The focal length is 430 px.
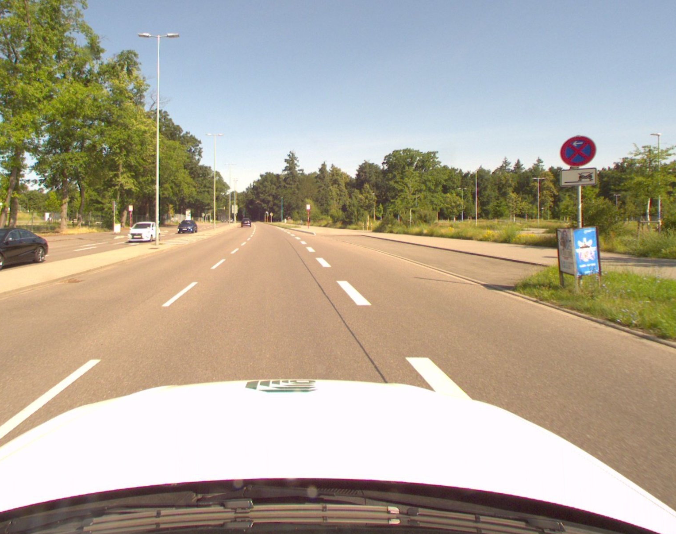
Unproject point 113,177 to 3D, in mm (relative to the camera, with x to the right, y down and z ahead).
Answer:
(-29382, -11428, 51561)

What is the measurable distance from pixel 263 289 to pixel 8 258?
10.6 m

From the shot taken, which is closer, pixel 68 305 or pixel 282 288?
pixel 68 305

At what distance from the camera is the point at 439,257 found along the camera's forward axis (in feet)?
53.2

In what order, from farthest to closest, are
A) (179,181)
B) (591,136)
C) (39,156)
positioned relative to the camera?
1. (179,181)
2. (39,156)
3. (591,136)

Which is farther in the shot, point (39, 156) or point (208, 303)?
point (39, 156)

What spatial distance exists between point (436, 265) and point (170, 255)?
1059 cm

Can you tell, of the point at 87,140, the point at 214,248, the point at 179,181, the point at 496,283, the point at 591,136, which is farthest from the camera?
the point at 179,181

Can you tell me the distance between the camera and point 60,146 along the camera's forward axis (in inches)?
1510

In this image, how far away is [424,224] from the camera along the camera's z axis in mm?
35686

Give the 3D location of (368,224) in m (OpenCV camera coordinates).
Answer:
(3.42, -5.20, 53.35)

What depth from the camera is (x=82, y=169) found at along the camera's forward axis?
125ft

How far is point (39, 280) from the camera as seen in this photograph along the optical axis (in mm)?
9590

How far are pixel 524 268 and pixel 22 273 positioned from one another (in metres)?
13.9

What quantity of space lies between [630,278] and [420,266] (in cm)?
524

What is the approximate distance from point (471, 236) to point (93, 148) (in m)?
37.1

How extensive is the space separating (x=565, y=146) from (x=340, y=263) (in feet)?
23.2

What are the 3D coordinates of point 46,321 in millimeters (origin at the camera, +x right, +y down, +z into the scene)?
(-4404, 829, 6022)

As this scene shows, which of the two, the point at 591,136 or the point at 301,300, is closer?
the point at 301,300

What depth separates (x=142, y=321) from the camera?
20.0ft

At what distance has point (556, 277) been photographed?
10067mm

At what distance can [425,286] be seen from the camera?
9815mm

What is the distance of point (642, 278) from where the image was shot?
30.3ft
